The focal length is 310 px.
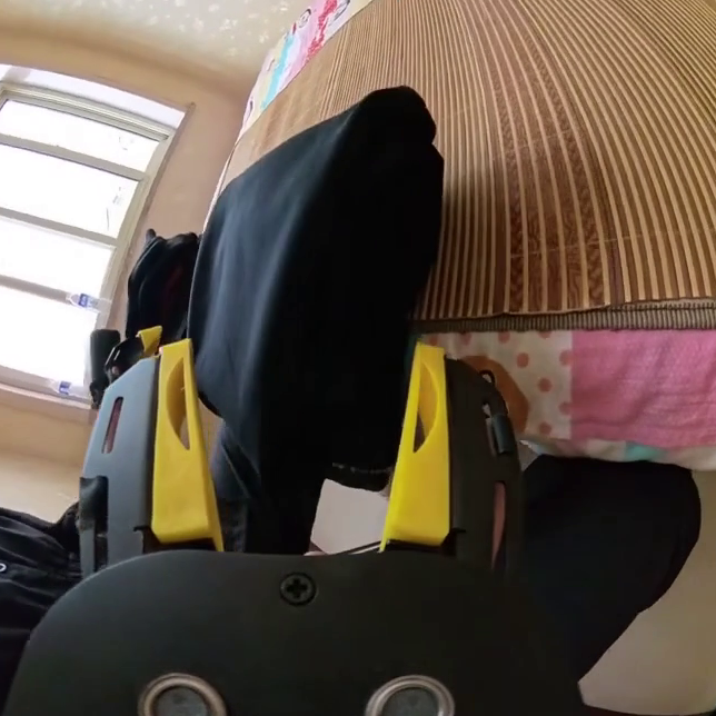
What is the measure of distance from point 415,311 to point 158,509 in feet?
0.676

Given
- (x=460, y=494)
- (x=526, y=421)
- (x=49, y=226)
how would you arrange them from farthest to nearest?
(x=49, y=226) → (x=526, y=421) → (x=460, y=494)

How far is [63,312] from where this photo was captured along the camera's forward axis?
3.293 feet

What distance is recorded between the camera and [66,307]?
100.7 centimetres

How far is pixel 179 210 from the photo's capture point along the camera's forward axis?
3.984ft

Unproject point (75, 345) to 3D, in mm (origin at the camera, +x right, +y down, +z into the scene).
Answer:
(-1280, -53, 1049)

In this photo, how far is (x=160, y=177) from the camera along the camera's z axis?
3.748ft

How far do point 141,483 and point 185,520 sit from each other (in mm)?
15

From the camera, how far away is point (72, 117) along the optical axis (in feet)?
2.907

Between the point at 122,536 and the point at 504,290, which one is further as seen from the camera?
the point at 504,290

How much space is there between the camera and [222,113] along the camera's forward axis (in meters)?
1.245

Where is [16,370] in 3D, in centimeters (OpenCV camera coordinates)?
(-151.5, 7.0, 85.2)

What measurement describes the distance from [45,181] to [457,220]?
6.065 feet

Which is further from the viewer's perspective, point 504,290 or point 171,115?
point 171,115

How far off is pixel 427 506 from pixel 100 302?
1.578 meters

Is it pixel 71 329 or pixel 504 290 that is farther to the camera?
pixel 71 329

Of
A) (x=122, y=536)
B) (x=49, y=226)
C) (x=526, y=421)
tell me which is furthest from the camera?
(x=49, y=226)

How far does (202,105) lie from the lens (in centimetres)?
117.6

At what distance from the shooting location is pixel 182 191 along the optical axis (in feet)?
3.966

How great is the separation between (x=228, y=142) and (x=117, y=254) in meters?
0.805

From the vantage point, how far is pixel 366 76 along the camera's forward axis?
1.176 ft

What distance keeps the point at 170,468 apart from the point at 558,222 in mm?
216

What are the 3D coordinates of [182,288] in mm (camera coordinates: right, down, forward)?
(-392, -159, 624)
